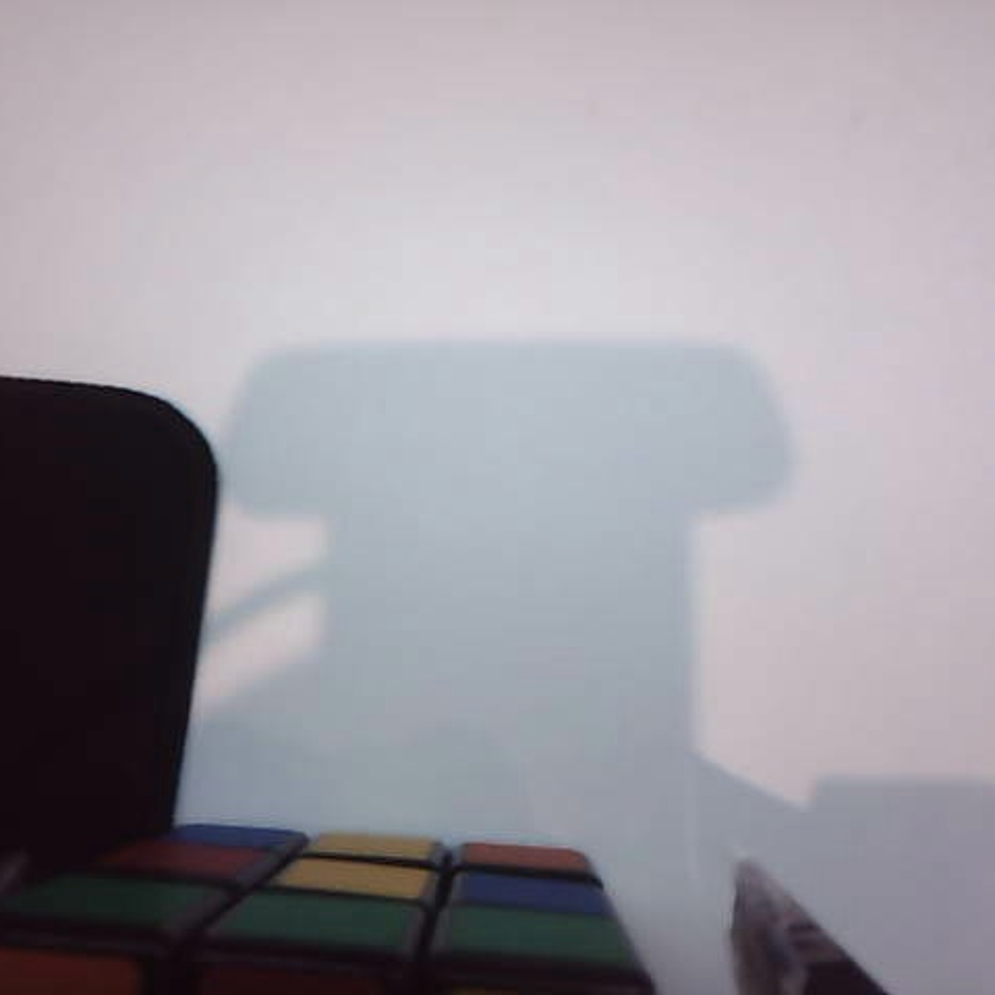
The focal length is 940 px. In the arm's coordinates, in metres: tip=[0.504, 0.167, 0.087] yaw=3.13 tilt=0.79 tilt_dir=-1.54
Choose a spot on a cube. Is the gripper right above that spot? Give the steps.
Cube: pixel (309, 913)
Spot straight below the gripper: (375, 861)
Gap right in the picture: about -0.006 m
Gap up in the picture: about -0.004 m
Picture right, in the arm's axes = (cos(yaw), sin(yaw)) = (cos(3.13), sin(3.13)) = (-1.000, 0.012)
Picture up, in the arm's axes = (-sin(yaw), cos(yaw)) = (-0.012, -1.000)
Move = gap right * picture right + gap up * picture up = -0.006 * (-1.000, 0.012) + (-0.004) * (-0.012, -1.000) = (0.006, 0.004) m
Target = tip + move = (0.504, 0.167) + (0.006, 0.004) = (0.510, 0.171) m
Length of the move = sqrt(0.006^2 + 0.004^2) = 0.007 m
Lined up (within 0.02 m)? 0.007 < 0.02, so yes
